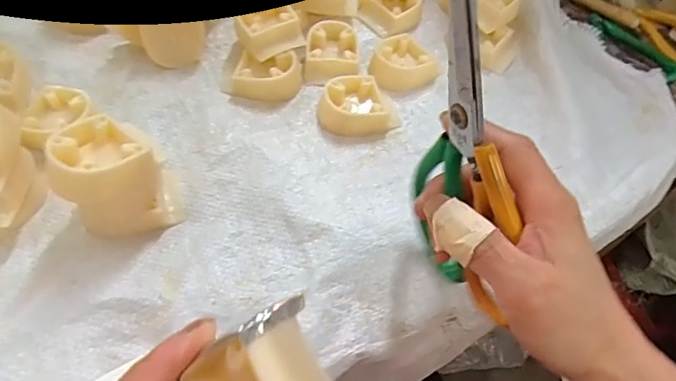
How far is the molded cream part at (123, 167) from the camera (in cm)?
31.2
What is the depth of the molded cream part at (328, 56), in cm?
42.6
